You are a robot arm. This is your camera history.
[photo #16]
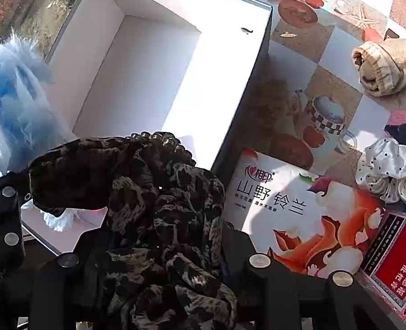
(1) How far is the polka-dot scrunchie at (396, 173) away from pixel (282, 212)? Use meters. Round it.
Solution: 0.12m
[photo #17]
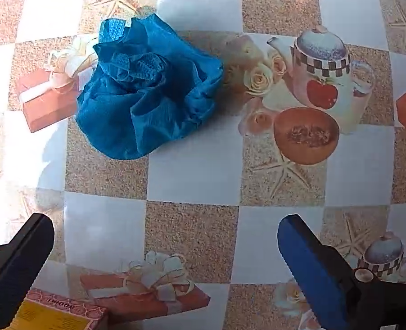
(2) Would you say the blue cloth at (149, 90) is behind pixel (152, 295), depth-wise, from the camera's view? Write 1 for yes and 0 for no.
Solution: 0
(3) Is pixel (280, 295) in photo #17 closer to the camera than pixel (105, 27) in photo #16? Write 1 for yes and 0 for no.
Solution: 1
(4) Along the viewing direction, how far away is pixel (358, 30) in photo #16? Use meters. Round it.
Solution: 0.28m
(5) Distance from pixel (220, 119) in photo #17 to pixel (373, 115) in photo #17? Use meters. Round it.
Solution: 0.13m
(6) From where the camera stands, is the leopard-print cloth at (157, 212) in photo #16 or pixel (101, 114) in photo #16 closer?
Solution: The leopard-print cloth at (157, 212) in photo #16
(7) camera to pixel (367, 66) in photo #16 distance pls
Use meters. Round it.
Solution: 0.25m
